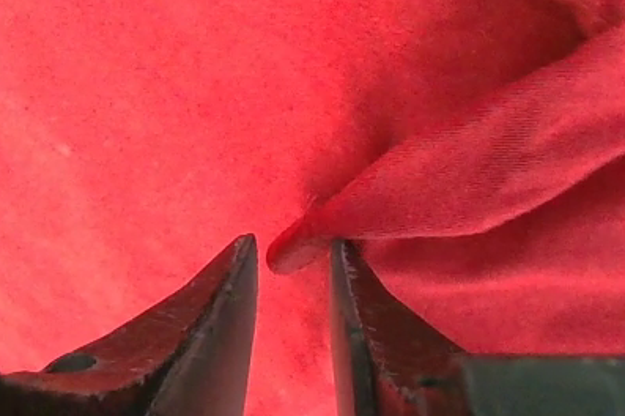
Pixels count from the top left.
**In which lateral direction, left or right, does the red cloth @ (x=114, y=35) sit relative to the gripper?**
left

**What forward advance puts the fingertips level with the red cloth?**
1.6 inches

